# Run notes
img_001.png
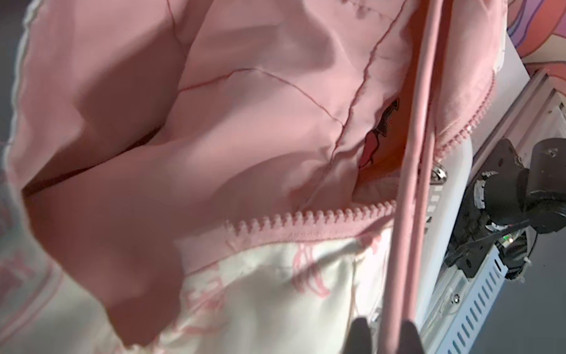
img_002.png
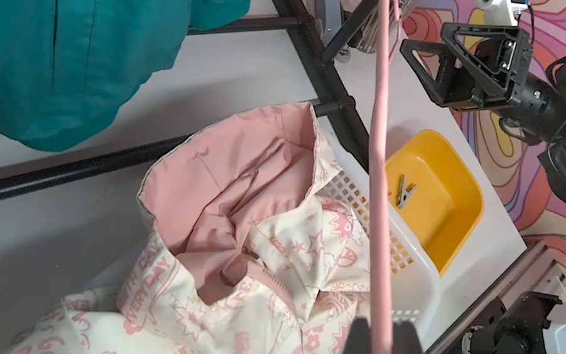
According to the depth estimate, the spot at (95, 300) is 36.3 centimetres from the camera.
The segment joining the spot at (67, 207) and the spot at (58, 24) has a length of 25.1 centimetres.
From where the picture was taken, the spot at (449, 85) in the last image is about 44.4 centimetres away.
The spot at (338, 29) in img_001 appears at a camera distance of 17.2 centimetres.
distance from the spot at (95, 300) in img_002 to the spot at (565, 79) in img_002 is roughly 46.9 centimetres
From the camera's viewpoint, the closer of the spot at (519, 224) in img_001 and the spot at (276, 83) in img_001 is the spot at (276, 83) in img_001.
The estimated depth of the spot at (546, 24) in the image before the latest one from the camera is 61.2 centimetres.
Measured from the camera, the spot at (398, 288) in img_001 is 9.2 centimetres away.
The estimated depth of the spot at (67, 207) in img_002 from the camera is 49.8 centimetres.
